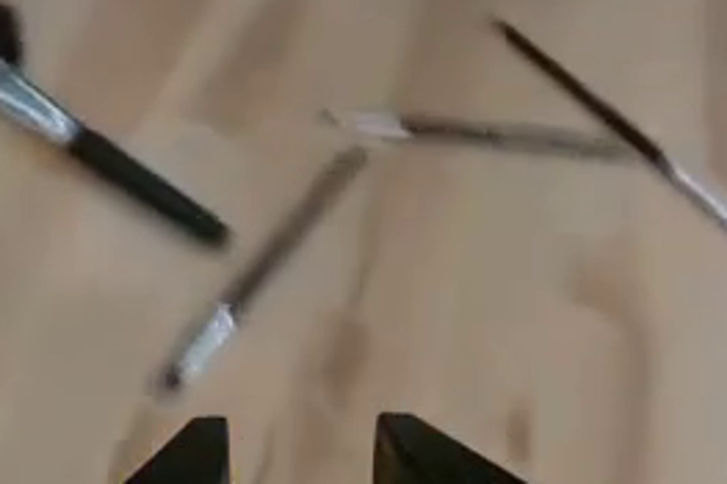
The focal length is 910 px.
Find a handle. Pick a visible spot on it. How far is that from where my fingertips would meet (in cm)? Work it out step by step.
Where the fingertips would meet: pixel (322, 468), depth ~ 10.9 cm
Handle: pixel (95, 150), depth ~ 34.0 cm
Forward = object depth - fingertip depth = 34.0 - 10.9 = 23.1 cm
Right of the fingertips ~ -6.3 cm
Down from the fingertips ~ -8.0 cm
Distance = sqrt(forward**2 + right**2 + down**2) = sqrt(23.1**2 + (-6.3)**2 + (-8.0)**2) = 25.2 cm
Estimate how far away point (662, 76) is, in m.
0.44
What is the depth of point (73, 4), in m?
0.39
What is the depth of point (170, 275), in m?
0.33
